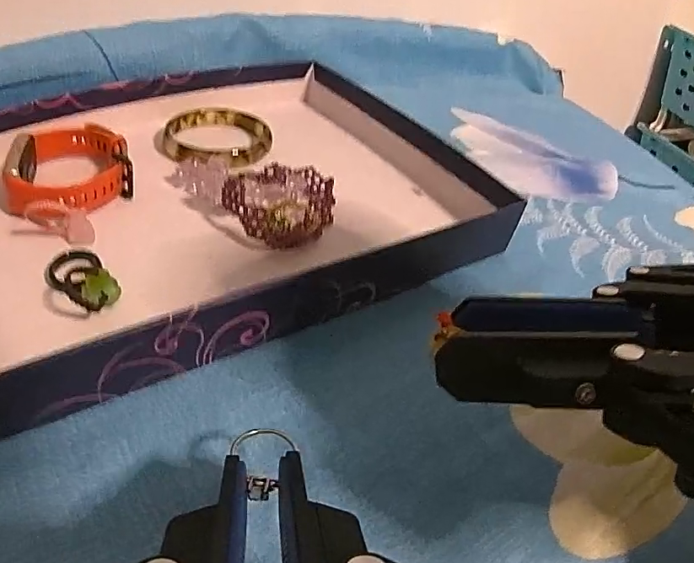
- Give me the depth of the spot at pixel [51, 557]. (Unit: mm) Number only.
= 107
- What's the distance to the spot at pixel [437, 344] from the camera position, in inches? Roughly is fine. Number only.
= 5
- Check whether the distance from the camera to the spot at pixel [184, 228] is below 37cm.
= yes
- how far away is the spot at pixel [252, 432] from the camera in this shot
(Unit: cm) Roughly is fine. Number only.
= 15
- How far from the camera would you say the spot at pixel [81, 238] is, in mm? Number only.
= 198
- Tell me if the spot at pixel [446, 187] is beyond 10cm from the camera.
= yes
